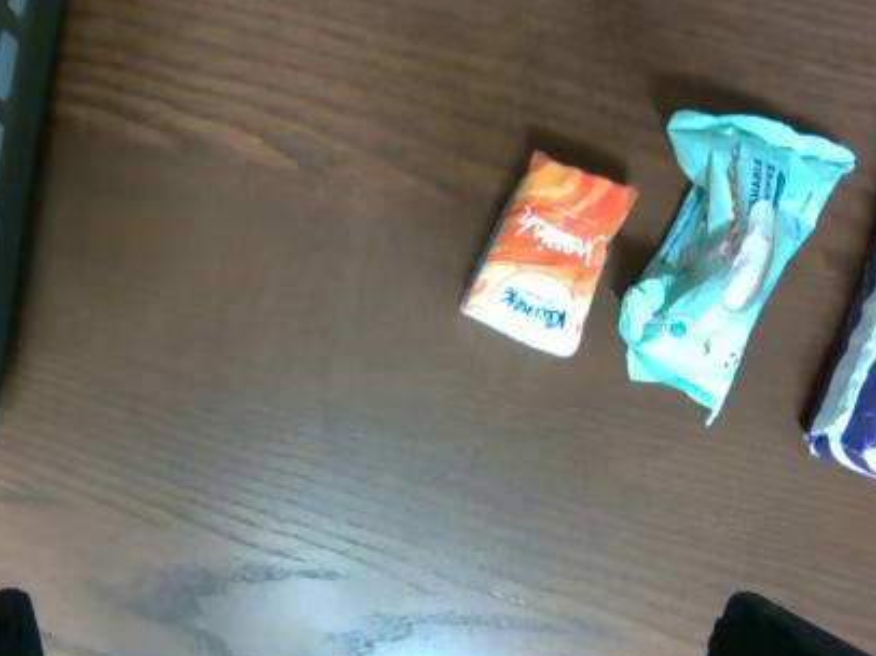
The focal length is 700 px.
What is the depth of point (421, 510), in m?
0.33
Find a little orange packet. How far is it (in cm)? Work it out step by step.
Position in the image: (531, 292)
Endpoints: (515, 338), (580, 171)
Size in pixels = sqrt((580 - 515)^2 + (338 - 171)^2) = 179 px
Actual size ≈ 7.3 cm
Depth = focal length * actual size / size in pixels = 700 * 7.3 / 179 = 28.5 cm
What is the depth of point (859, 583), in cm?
30.8
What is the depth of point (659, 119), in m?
0.31
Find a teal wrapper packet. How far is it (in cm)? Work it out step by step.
Position in the image: (762, 169)
Endpoints: (632, 379), (773, 122)
Size in pixels = sqrt((773 - 632)^2 + (379 - 122)^2) = 293 px
Actual size ≈ 11.7 cm
Depth = focal length * actual size / size in pixels = 700 * 11.7 / 293 = 28.0 cm
